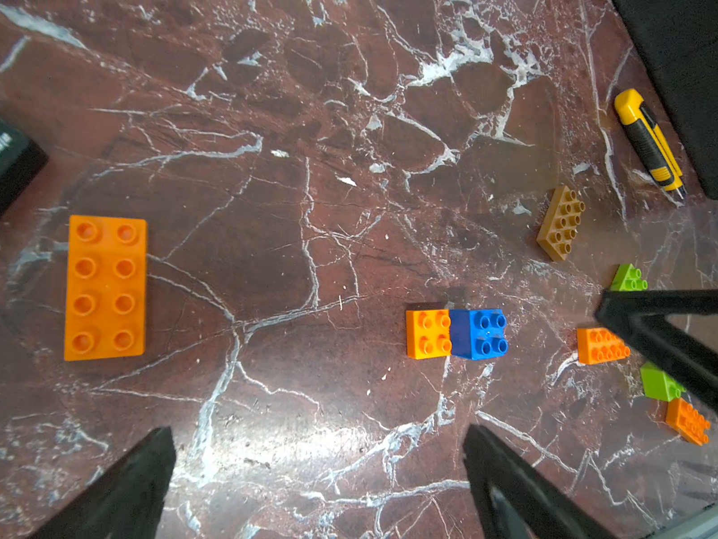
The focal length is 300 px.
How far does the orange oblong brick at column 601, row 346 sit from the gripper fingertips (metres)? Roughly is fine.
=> 0.35
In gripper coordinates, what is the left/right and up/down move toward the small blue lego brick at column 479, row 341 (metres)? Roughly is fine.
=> right by 0.11; down by 0.05
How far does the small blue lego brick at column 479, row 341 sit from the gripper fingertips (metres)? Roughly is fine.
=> 0.16
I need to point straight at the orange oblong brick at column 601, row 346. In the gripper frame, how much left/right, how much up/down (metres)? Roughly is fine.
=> right by 0.28; down by 0.11
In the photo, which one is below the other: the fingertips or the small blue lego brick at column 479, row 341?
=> the fingertips
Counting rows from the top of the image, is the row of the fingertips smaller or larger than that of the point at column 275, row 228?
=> larger
